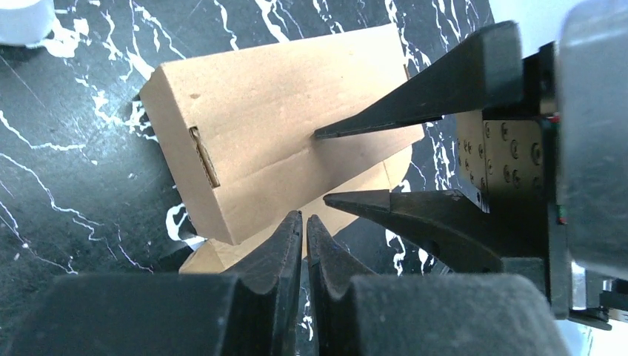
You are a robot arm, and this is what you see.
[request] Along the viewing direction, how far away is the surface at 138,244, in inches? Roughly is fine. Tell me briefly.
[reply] The range from the camera to the surface at 138,244 is 7 in.
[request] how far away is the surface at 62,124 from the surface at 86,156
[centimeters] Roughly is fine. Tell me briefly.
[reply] The straight-line distance between the surface at 86,156 and the surface at 62,124 is 2 cm.
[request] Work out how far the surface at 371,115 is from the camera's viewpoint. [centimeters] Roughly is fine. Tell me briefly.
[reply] The surface at 371,115 lies at roughly 15 cm from the camera.
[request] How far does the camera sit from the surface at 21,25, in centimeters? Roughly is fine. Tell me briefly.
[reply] The distance between the lens and the surface at 21,25 is 13 cm.
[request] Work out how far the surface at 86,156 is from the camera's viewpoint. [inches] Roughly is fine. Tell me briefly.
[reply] The surface at 86,156 sits 6 in from the camera.
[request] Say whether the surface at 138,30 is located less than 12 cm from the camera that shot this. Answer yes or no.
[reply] No.
